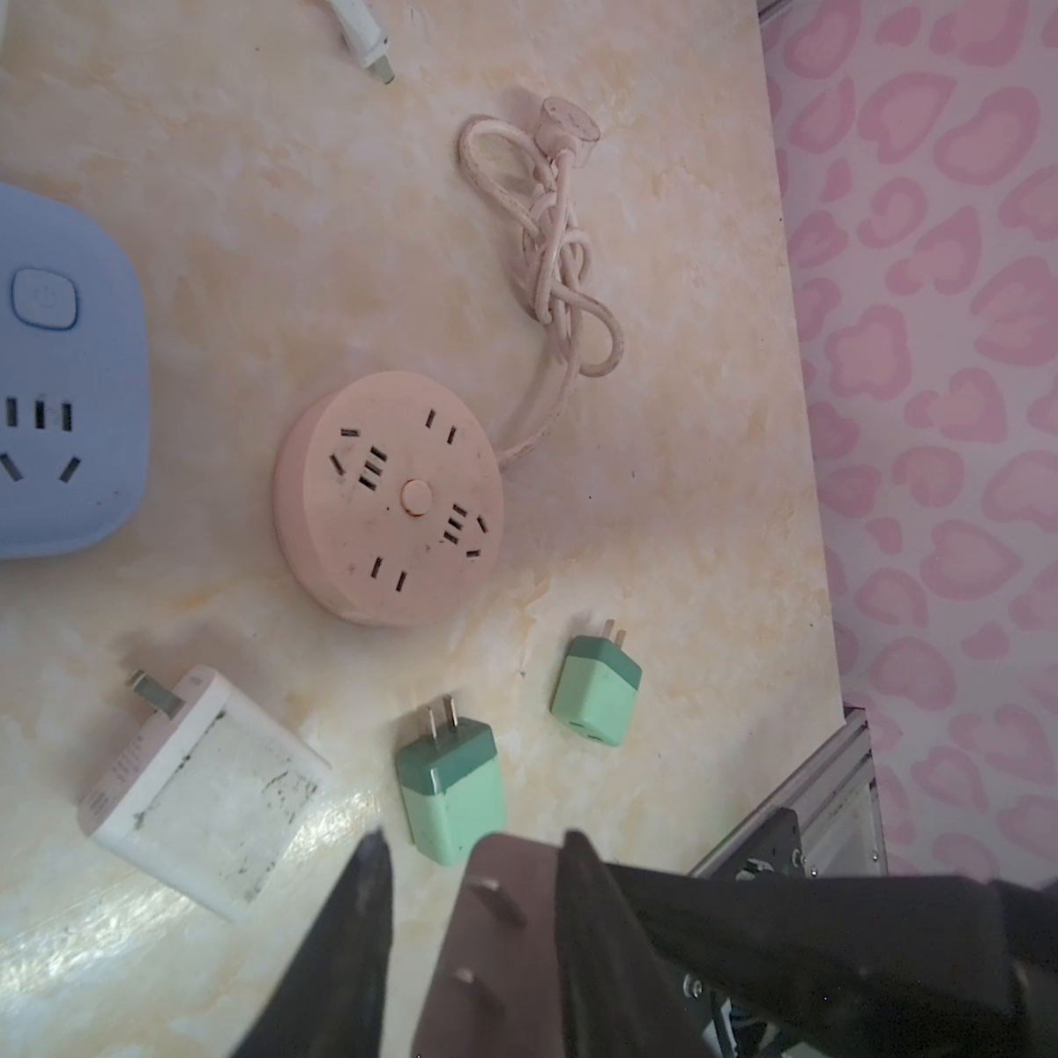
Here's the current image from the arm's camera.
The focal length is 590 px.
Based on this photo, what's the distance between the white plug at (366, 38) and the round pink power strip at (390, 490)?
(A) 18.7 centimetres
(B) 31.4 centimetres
(A) 18.7 centimetres

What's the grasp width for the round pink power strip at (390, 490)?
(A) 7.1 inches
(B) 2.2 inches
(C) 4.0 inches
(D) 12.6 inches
(C) 4.0 inches

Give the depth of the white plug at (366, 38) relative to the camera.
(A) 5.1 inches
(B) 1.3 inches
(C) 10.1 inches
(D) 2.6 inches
(C) 10.1 inches

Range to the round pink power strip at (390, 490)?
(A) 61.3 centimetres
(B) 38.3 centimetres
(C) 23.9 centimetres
(C) 23.9 centimetres

